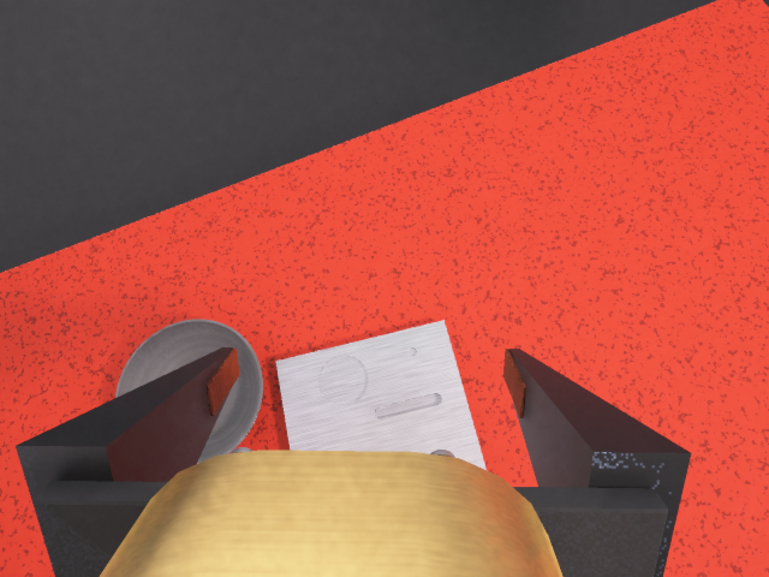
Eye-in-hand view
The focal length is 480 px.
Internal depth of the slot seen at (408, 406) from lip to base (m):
0.006
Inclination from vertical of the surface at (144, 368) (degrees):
34
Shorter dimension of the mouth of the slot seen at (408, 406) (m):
0.010
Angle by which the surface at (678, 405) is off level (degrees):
0
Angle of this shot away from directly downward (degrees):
18
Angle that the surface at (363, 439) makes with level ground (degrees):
0
